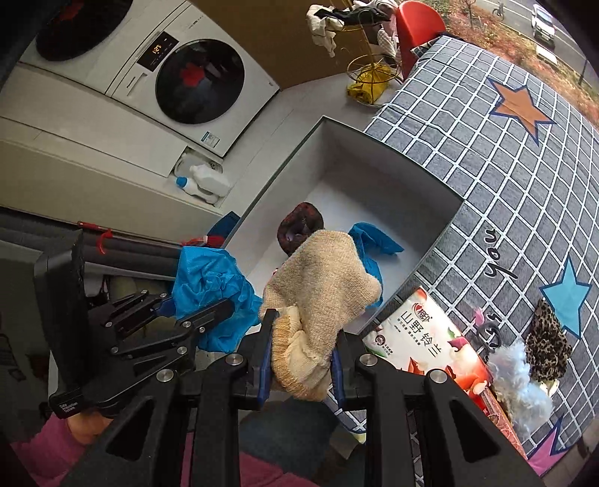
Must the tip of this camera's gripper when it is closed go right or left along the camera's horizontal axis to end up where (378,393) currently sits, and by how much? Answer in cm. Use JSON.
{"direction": "right", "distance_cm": 2.1}

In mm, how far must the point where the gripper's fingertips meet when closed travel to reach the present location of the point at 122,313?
164

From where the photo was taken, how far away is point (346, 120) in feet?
3.21

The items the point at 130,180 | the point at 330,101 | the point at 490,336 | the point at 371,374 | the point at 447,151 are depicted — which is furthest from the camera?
the point at 330,101

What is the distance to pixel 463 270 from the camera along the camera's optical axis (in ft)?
0.83

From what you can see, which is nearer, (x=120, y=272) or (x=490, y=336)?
(x=490, y=336)

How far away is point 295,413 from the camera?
0.38 m

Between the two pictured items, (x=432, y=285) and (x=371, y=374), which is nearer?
(x=371, y=374)

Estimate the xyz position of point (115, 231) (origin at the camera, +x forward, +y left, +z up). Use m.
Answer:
(0.670, 0.719, 0.095)

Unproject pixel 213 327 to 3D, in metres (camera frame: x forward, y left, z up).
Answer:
(0.169, 0.070, -0.057)

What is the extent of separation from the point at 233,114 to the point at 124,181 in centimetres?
73.7

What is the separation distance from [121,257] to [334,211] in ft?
3.13

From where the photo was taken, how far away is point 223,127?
1.14 metres

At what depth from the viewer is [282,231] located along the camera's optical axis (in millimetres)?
296

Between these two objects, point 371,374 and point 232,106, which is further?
point 232,106

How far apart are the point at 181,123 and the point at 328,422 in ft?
4.51

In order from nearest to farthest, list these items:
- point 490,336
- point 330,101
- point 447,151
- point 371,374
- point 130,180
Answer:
point 371,374 < point 490,336 < point 447,151 < point 130,180 < point 330,101

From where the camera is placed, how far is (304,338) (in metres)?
0.10

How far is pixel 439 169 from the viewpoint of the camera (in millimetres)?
283

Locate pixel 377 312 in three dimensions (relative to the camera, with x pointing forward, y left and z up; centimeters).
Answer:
(21.4, -7.4, -5.6)

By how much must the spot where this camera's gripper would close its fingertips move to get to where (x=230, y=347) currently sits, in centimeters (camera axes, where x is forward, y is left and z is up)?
(6.1, 6.6, -4.5)

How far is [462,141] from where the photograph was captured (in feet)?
0.87

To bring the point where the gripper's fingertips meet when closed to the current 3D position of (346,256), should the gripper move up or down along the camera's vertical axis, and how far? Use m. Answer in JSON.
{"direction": "up", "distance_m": 0.036}

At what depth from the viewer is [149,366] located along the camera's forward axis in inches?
4.36

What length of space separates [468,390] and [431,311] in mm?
109

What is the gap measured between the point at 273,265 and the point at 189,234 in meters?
0.96

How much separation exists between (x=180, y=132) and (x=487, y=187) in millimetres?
1312
